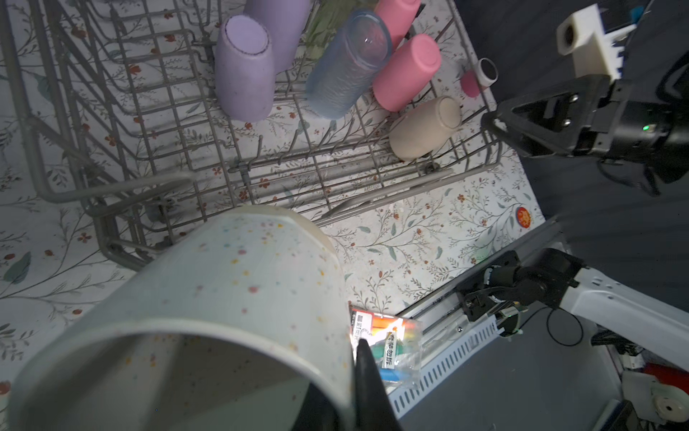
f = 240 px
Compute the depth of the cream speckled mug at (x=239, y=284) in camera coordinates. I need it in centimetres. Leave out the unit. 6.6
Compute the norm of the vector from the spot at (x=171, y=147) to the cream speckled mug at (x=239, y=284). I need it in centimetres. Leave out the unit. 37.2
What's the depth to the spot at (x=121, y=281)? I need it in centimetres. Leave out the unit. 29.6
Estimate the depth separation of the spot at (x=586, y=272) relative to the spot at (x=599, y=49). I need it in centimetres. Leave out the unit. 12.8
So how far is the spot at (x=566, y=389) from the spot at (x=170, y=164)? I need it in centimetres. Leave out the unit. 87.4
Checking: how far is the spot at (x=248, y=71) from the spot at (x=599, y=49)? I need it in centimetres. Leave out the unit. 36.8
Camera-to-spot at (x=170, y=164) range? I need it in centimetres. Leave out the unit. 34.1
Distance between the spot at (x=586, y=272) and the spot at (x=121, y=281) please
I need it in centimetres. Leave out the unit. 65.3
